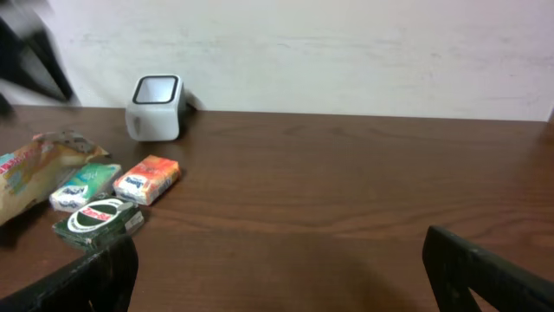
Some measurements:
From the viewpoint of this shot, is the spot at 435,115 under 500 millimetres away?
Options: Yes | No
No

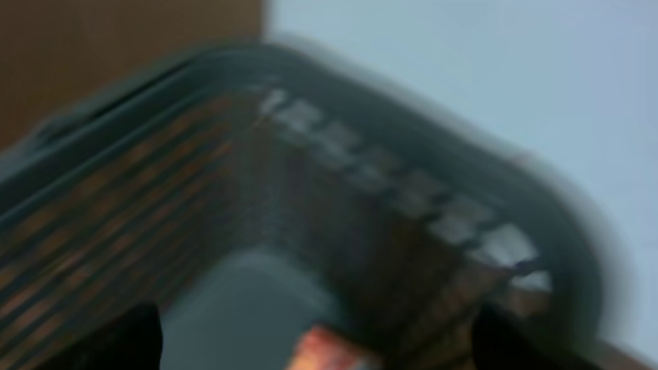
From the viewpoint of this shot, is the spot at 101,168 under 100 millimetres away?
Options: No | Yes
No

